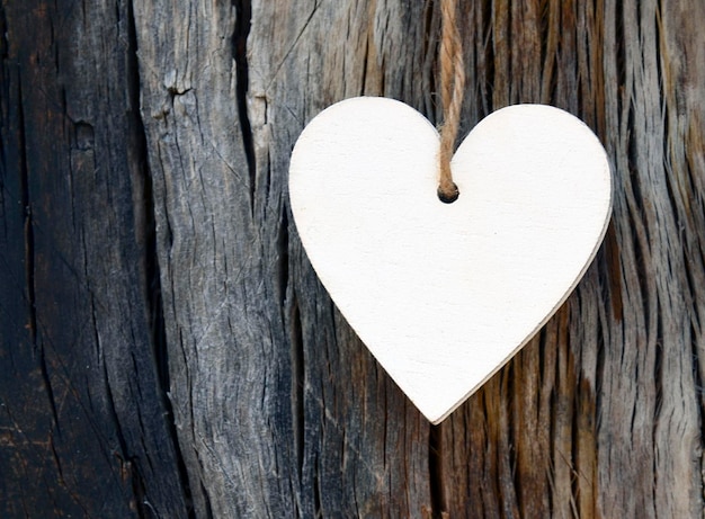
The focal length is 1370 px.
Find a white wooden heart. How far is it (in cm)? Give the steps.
Pixel: (440, 248)
Edges: (299, 232), (603, 234)
Apparent size = sqrt((603 - 299)^2 + (234 - 232)^2) = 304 px
True size: about 7.6 cm
Depth = focal length * true size / apparent size = 1370 * 7.6 / 304 = 34.2 cm
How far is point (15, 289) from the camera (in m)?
0.390
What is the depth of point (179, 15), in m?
0.380
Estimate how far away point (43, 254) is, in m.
0.389
